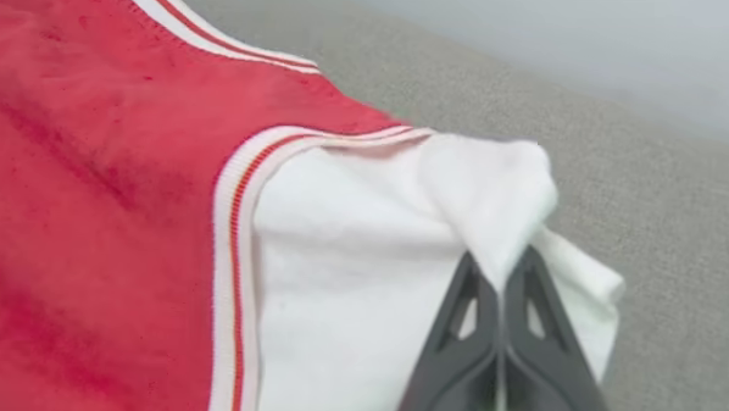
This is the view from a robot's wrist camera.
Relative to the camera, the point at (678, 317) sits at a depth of 27 centimeters.
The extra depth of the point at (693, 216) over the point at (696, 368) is 6 centimeters.
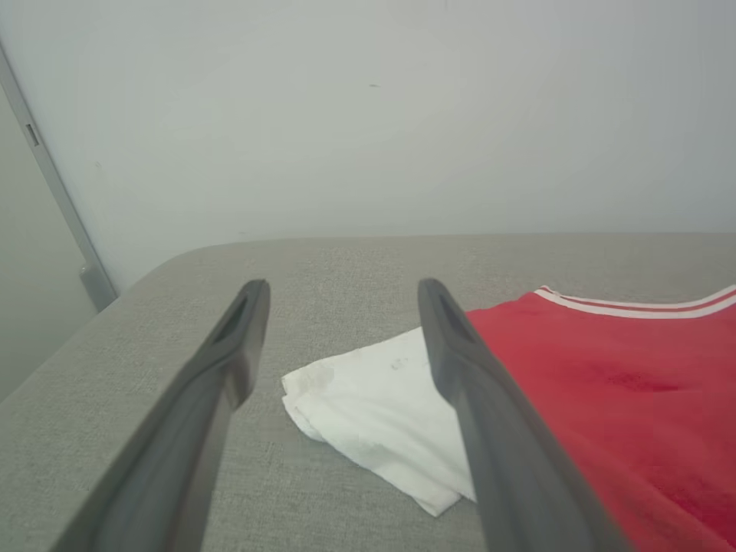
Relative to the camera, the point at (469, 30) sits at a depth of 48 centimeters.
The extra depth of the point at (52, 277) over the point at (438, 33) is 19 centimeters.
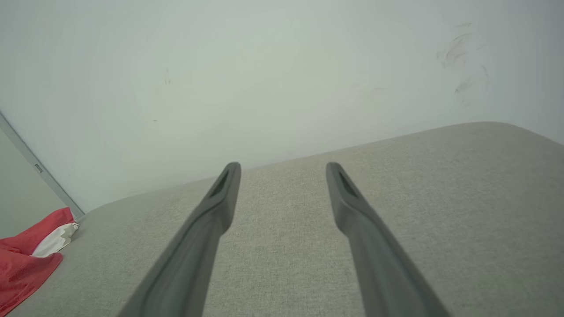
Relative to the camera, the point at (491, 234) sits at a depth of 21 centimeters.
